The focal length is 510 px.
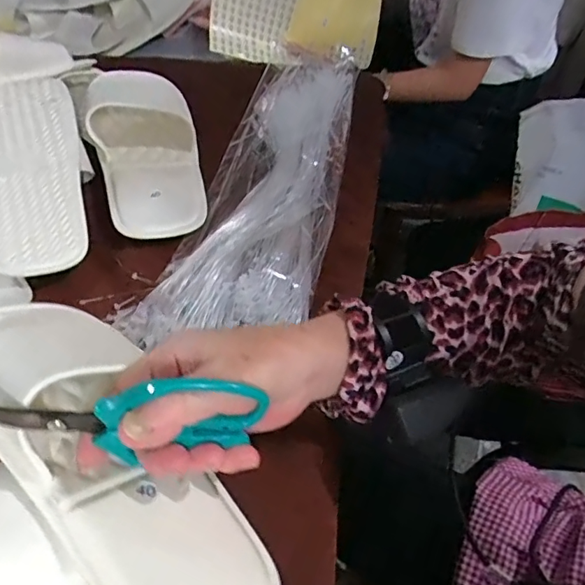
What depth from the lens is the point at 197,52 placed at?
1.002 m

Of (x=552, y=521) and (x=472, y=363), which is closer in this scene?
(x=472, y=363)

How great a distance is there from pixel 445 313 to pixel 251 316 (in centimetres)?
14.1

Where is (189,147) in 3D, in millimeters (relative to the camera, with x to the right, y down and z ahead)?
(-114, -161, 564)

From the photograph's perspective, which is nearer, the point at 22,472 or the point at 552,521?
the point at 22,472

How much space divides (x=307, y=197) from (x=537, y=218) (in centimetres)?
32.0

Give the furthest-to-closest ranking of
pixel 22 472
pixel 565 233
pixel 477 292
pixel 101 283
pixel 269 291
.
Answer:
pixel 565 233, pixel 101 283, pixel 269 291, pixel 477 292, pixel 22 472

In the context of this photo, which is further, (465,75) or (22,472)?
(465,75)

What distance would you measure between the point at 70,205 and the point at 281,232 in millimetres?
193

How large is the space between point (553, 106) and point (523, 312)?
22.09 inches

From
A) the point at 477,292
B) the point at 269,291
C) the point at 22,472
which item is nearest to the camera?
the point at 22,472

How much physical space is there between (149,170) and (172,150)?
58 millimetres

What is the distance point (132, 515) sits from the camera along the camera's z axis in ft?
0.883

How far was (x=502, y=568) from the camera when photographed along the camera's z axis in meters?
0.444

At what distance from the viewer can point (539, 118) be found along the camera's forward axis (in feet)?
2.550

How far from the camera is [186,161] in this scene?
0.551 m

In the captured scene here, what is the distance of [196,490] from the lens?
29.6 cm

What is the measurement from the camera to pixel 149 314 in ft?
1.280

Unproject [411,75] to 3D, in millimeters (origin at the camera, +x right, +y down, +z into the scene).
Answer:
(213, -388, 906)

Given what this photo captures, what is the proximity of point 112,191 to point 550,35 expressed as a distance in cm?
77.8

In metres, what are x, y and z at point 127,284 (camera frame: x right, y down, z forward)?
(-0.144, -0.007, 0.448)

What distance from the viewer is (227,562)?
26.9 cm

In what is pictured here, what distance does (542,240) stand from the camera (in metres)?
0.681
